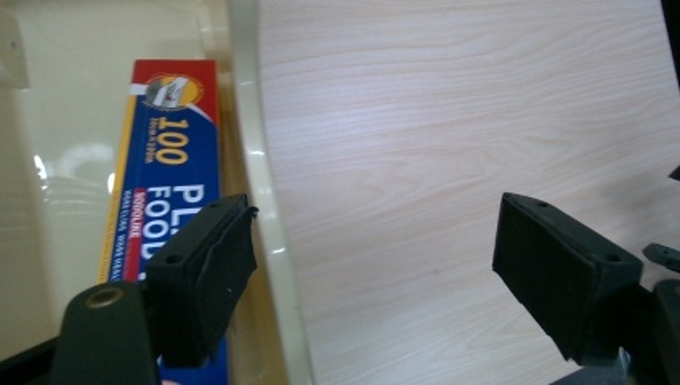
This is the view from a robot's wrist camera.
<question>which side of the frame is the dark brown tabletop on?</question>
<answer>Right side, but it's pale wood</answer>
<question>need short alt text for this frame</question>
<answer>Open black gripper above a cream bin holding a blue and red food bag box.</answer>
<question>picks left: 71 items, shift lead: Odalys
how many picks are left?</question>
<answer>There are 71 items left to pick.</answer>
<question>What's the as-the-crow-flies distance from the cream plastic bin near column 255, row 153 to pixel column 52, row 265, in meters?</question>
<answer>about 0.196 m</answer>
<question>From where the camera stands, is pixel column 581, row 183 or the cream plastic bin near column 255, row 153 closer?</question>
<answer>the cream plastic bin near column 255, row 153</answer>
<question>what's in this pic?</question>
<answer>A black two-finger gripper is over a light wood-grain surface, with a blue, red and yellow carton in a cream plastic bin on the left.</answer>
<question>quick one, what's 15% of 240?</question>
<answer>36</answer>
